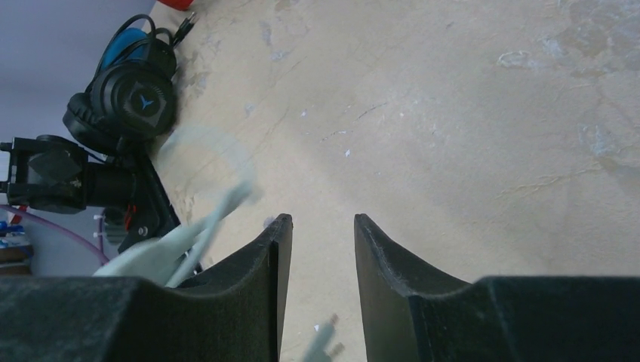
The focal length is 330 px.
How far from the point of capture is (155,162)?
49.1cm

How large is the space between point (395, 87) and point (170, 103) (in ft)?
1.065

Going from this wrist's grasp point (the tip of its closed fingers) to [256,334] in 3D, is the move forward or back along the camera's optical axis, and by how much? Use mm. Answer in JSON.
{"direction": "back", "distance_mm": 77}

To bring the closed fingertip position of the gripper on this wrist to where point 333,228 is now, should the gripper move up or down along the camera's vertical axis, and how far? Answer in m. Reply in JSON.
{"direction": "down", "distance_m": 0.024}

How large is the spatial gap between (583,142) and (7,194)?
0.546 meters

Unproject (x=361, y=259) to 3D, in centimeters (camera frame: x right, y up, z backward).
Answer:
(1.3, -2.6, -11.6)

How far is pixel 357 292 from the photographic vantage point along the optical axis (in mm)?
286

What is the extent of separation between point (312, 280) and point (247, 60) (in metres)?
0.275

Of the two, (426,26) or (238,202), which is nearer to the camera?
(426,26)

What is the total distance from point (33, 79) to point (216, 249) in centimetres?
50.8

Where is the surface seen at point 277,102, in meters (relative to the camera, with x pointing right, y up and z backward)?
(-0.055, 0.094, -0.367)

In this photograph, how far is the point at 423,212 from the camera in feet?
0.865

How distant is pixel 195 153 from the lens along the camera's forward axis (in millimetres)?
438

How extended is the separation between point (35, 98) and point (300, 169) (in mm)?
595

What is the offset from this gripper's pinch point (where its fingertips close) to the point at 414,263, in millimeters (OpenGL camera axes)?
(26, -6, 61)

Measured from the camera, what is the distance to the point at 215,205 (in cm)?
40.3

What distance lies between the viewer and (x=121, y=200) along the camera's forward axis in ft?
1.534

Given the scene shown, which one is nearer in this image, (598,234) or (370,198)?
(598,234)

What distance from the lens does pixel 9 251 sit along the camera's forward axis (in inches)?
25.29

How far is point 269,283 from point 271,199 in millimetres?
270

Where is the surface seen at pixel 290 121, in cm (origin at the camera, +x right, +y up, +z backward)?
(-3.8, 7.0, -35.2)

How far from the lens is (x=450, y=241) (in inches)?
9.81

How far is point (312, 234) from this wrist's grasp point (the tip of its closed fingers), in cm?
17.3

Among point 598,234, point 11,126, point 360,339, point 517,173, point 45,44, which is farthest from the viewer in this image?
point 11,126

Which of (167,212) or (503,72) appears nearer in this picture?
(503,72)

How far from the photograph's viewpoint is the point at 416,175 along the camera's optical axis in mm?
270

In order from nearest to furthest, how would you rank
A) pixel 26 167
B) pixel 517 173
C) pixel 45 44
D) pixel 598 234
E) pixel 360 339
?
1. pixel 598 234
2. pixel 517 173
3. pixel 360 339
4. pixel 26 167
5. pixel 45 44
